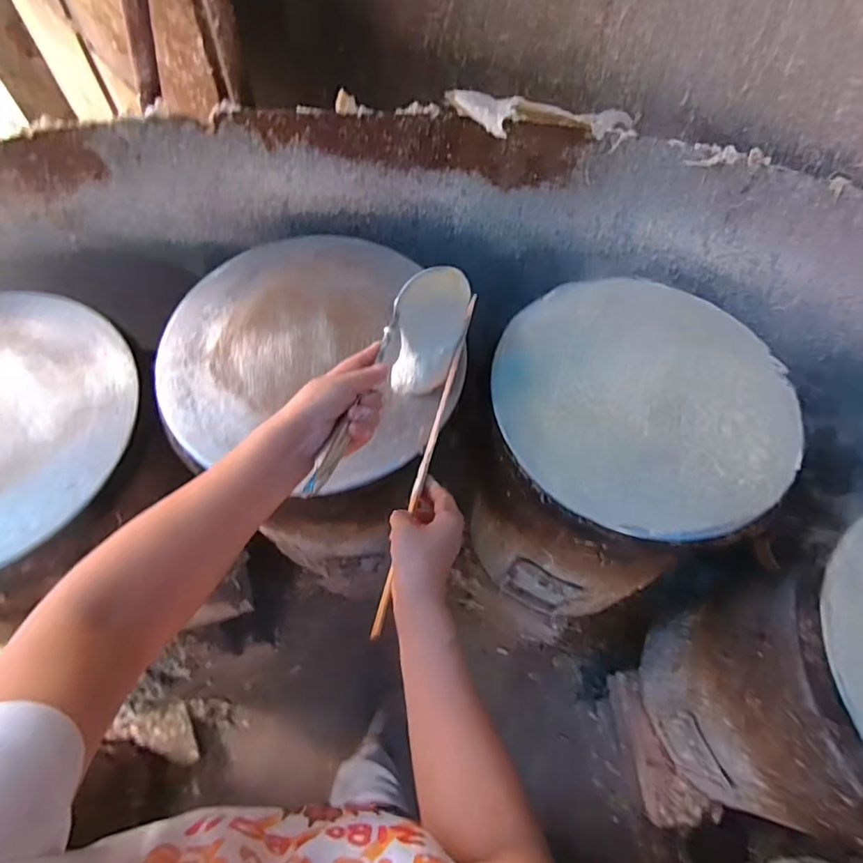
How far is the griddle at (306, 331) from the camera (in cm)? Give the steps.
Edge pixels: (152, 374), (443, 374)
Physical size ~ 36.3 cm
Size in pixels = 443 - 152 = 291 px
Focal length ~ 530 px
Depth = focal length * physical size / size in pixels = 530 * 36.3 / 291 = 66.1 cm
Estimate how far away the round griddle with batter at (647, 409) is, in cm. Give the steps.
Edge pixels: (491, 408), (799, 408)
Physical size ~ 38.1 cm
Size in pixels = 799 - 491 = 308 px
Depth = focal length * physical size / size in pixels = 530 * 38.1 / 308 = 65.6 cm
